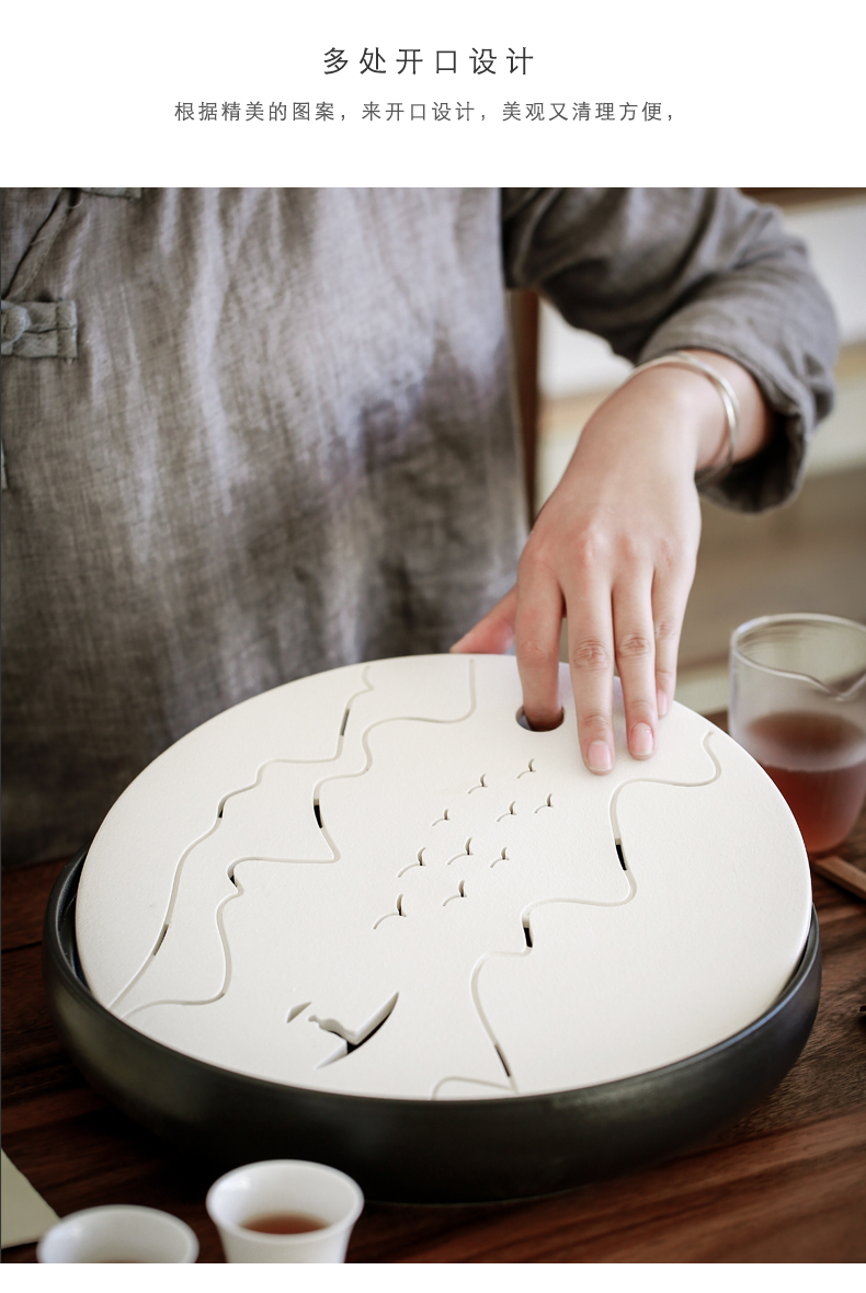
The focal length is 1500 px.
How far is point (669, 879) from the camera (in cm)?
60.0
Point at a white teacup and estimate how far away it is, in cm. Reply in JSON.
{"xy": [118, 1236], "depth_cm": 50.1}
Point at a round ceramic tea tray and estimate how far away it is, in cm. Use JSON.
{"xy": [439, 935], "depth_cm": 58.5}
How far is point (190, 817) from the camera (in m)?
0.646
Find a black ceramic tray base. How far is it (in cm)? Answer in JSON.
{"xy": [424, 1129], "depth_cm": 52.3}
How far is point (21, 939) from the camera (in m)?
0.700
